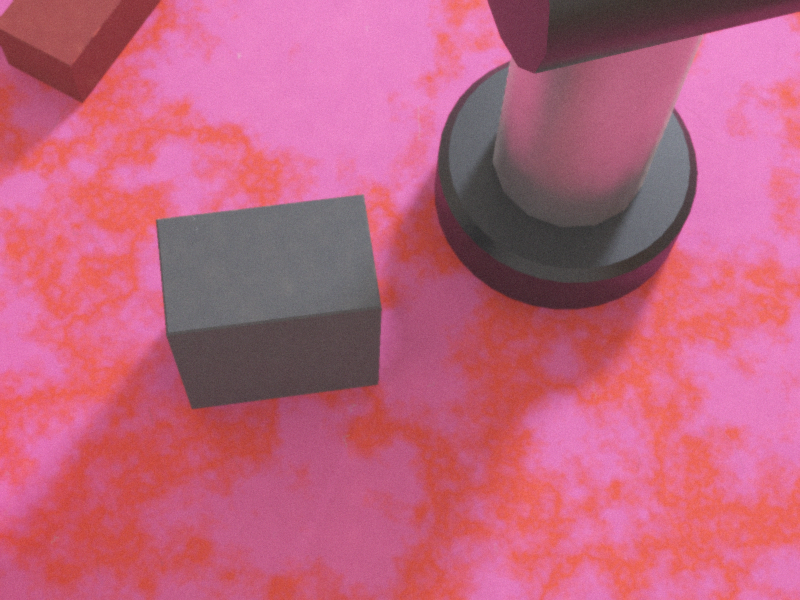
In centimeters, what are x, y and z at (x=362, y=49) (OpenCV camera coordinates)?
(-1.6, -10.7, 60.4)

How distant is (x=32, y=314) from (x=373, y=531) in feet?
0.521

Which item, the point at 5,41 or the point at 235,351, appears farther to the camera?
the point at 5,41

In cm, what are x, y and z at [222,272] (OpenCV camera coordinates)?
(-6.0, -0.9, 47.6)

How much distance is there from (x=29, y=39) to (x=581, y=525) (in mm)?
289

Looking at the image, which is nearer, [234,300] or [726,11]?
[726,11]

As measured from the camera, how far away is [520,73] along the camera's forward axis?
0.472 metres

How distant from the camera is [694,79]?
0.603 metres

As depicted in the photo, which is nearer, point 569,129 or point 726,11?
point 726,11

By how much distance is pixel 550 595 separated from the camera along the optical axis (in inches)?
20.37

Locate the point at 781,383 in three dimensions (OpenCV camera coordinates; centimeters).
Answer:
(14.9, 3.3, 55.2)

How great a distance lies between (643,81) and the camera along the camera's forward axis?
1.444 feet

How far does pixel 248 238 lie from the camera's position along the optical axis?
481 mm

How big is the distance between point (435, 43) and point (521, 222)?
0.111 meters

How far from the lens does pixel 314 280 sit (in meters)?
0.476

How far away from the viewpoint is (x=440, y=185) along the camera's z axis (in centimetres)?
54.8

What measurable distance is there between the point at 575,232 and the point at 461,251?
0.047 meters

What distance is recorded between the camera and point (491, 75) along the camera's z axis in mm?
561

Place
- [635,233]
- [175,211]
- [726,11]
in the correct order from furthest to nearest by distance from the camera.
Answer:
1. [175,211]
2. [635,233]
3. [726,11]

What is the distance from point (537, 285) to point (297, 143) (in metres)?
0.122

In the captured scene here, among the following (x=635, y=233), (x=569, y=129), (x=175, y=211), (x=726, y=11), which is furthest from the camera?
(x=175, y=211)

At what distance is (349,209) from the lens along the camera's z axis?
1.595ft

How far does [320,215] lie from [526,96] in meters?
0.081
